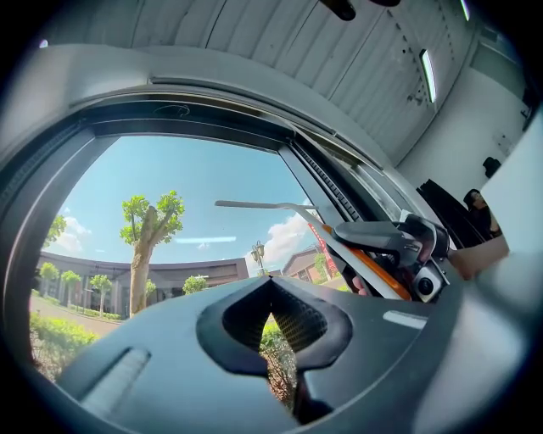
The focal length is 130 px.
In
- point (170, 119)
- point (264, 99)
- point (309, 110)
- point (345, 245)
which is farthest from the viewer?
point (309, 110)

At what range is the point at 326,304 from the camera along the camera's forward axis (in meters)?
0.059

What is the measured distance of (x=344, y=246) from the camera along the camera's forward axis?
123mm

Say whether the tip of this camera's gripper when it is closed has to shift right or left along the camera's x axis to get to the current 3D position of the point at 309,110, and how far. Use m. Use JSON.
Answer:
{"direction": "right", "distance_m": 0.350}

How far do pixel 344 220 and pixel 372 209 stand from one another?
2.82 inches

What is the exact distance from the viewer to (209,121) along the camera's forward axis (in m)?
0.304

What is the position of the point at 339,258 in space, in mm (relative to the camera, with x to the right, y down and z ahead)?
(79, 50, 131)

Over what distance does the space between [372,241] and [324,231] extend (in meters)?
0.054

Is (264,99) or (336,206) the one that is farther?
(264,99)

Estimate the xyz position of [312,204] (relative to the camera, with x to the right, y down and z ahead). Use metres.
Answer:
(0.114, -0.026, 0.339)

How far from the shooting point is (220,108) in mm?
308

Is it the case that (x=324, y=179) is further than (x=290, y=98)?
No

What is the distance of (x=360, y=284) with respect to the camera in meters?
0.118

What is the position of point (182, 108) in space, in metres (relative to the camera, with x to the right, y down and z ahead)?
(-0.249, -0.301, 0.255)

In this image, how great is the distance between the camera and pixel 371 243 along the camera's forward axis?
0.110m

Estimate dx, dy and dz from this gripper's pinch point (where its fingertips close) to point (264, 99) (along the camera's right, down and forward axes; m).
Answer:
(-0.059, -0.941, 0.679)

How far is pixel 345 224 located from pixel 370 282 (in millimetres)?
68

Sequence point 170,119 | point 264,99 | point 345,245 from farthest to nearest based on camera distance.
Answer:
point 264,99 → point 170,119 → point 345,245

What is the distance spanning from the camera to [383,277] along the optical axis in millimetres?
90

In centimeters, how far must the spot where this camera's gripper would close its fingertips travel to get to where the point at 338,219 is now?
21.8

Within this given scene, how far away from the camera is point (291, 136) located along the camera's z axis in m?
0.442

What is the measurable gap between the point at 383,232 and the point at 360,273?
0.049m

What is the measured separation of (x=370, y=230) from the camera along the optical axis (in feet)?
0.373

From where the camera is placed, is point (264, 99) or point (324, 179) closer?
point (324, 179)

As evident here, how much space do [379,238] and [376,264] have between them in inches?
1.06

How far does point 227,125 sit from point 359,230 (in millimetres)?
422
